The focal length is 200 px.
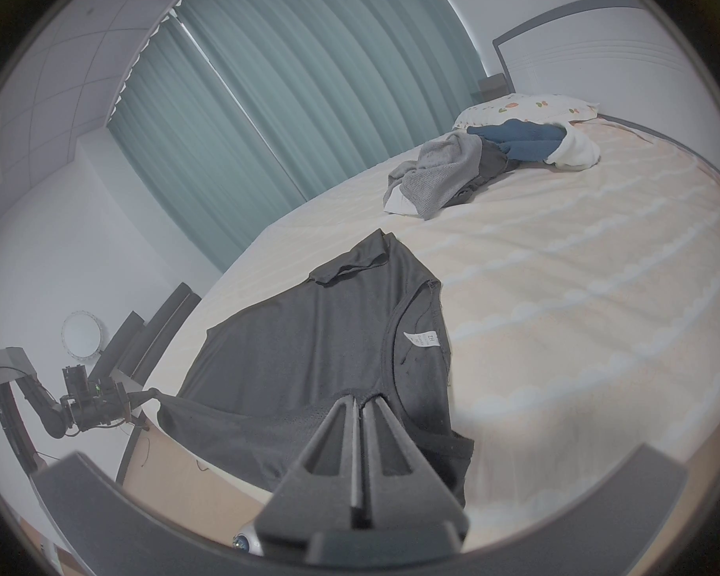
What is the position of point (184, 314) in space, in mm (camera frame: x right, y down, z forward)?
(-1891, 285, 1757)

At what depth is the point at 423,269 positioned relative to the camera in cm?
26.4

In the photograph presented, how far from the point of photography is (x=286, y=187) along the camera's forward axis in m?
1.617

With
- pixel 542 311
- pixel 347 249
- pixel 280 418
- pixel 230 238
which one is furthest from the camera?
pixel 230 238

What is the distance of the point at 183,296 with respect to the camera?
1.818 m

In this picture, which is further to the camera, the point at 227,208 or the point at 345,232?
the point at 227,208

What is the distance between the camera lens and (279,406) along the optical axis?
21.3 cm

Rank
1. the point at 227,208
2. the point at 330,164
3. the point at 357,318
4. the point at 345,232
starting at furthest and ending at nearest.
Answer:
the point at 227,208, the point at 330,164, the point at 345,232, the point at 357,318

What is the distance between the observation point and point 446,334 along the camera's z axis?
19.1 centimetres

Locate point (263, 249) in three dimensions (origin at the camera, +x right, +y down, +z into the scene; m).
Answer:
(-0.496, -0.197, 0.980)

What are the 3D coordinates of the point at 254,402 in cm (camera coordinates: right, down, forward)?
(-14.4, 15.6, 23.6)

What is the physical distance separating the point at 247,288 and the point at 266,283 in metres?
0.148

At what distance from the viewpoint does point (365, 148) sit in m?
1.363

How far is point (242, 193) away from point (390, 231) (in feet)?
6.216

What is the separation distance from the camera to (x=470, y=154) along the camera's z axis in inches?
11.90

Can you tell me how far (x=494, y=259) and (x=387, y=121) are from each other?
1532 mm

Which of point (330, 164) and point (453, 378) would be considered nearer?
point (453, 378)

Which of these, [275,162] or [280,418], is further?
[275,162]

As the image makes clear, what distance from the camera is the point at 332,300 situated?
314 millimetres

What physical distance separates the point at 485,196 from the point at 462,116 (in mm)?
987

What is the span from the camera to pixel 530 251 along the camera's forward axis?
199mm

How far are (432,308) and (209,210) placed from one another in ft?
7.961

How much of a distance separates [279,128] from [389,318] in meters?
1.792
